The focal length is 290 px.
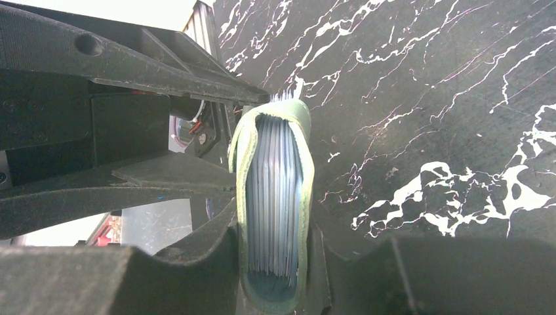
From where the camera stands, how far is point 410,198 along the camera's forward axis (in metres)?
0.222

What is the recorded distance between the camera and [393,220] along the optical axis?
0.228 meters

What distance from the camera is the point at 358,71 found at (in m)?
0.286

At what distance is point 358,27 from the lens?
0.978 ft

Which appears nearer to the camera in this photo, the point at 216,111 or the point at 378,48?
the point at 378,48

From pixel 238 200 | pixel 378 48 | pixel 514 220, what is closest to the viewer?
pixel 238 200

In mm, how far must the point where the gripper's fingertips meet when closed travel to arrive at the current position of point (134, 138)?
93

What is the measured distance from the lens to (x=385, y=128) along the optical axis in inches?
9.84

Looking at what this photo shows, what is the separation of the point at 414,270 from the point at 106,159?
6.68 inches

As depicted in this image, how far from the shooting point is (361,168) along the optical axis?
0.260 metres

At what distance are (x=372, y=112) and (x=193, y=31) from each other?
547 mm

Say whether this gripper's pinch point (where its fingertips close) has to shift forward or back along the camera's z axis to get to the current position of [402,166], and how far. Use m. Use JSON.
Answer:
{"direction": "forward", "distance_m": 0.082}

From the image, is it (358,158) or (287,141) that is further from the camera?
(358,158)

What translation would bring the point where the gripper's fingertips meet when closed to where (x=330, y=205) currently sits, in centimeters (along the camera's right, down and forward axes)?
(5.2, 2.5, 12.7)

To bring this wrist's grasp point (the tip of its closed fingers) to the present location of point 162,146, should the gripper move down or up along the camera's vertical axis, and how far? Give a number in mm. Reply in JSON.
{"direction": "up", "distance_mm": 28}

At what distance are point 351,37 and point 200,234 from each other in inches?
11.20

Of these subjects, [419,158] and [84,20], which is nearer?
[84,20]

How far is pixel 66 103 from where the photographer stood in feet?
0.451

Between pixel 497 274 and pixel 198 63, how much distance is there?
0.171 m

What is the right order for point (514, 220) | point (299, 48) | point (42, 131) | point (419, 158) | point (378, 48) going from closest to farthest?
point (42, 131)
point (514, 220)
point (419, 158)
point (378, 48)
point (299, 48)

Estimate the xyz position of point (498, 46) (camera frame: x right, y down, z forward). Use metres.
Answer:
(0.156, -0.081, 0.199)

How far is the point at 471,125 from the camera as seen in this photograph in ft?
0.660

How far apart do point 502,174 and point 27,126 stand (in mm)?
265

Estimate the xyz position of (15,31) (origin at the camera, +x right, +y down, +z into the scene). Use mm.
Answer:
(-97, -48, 104)

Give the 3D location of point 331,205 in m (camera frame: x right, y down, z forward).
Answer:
(0.051, 0.043, 0.275)

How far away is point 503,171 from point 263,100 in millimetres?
161

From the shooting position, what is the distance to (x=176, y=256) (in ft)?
0.128
